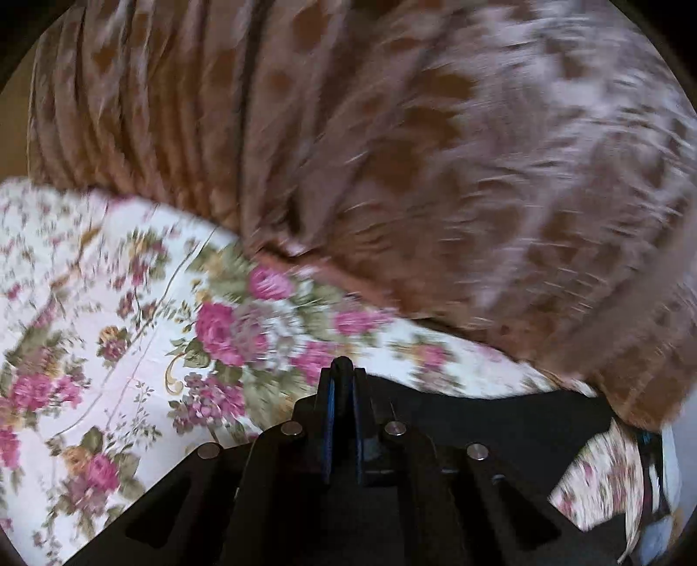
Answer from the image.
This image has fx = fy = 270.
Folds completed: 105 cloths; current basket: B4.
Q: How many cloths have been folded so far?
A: 105 cloths
Q: Determine whether the surface at <126, 258> is positioned at a distance of less than 40 centimeters from the camera. True or false?
A: True
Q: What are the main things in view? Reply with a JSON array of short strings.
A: ["brown draped fabric", "white floral fabric", "black gripper"]
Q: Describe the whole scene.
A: A black gripper with round metal screws reaches in from the bottom of the view over white fabric printed with pink flowers and green leaves. Behind it, a brown, shiny cloth hangs or lies in folds across the top.
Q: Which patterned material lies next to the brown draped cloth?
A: White fabric with pink flowers
Q: What's the distance from my viewpoint to the blurred curtain at pixel <392, 130>?
A: 20.8 centimeters
